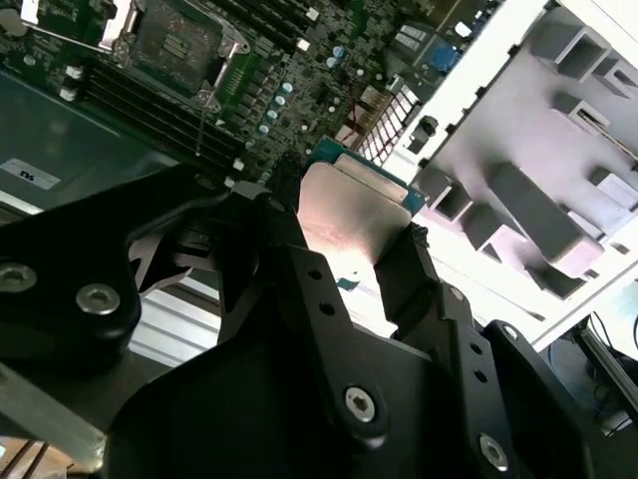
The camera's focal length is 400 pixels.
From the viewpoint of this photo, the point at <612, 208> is 16 inches away.
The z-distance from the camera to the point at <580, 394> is 74 inches.
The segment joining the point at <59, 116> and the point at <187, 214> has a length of 13 inches.
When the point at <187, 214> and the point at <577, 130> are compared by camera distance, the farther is the point at <577, 130>.
